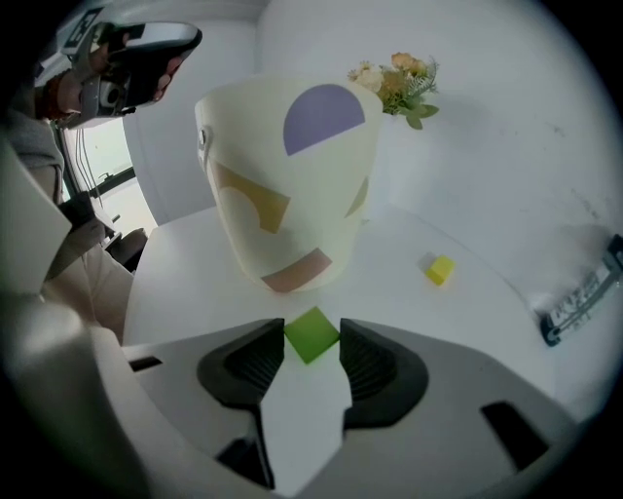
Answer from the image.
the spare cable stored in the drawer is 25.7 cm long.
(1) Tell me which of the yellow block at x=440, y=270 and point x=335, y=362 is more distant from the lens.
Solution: the yellow block at x=440, y=270
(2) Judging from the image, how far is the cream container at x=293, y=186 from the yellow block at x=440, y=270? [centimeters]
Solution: roughly 24 centimeters
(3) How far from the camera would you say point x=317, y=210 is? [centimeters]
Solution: roughly 10 centimeters
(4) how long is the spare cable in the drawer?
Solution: 25.7 cm
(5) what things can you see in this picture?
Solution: there's a gripper holding a small block, another small block, a cream bucket with coloured shapes on it, some flowers, a white table and part of a person holding a device.
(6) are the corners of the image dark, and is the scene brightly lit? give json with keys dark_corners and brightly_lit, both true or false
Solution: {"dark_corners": true, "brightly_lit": true}
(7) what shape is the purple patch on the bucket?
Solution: it's roughly a half circle.
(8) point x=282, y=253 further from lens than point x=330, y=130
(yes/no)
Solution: yes
